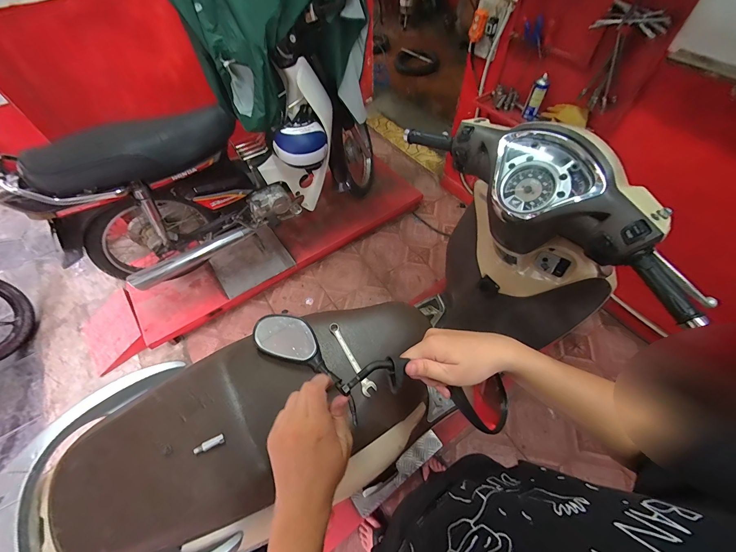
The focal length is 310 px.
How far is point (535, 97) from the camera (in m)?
1.383
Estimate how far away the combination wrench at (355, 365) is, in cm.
66.5
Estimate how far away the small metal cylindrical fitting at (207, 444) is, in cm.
52.6
